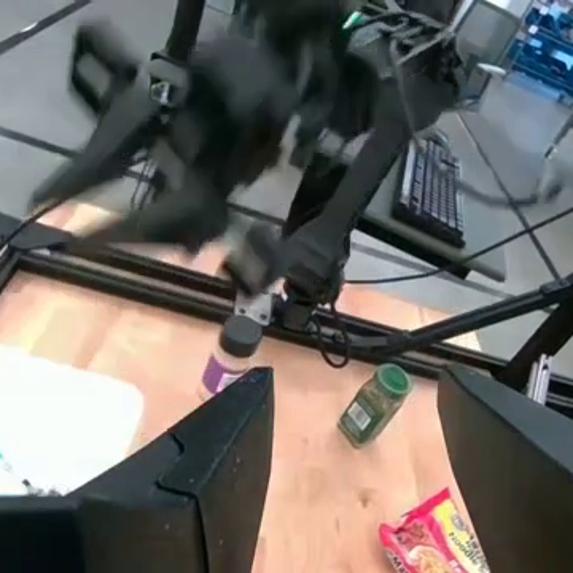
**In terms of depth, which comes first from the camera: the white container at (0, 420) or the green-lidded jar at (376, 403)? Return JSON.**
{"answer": "white container"}

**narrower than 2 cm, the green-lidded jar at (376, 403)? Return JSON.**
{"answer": false}

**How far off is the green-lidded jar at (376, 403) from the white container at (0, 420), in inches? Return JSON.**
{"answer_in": 14.9}

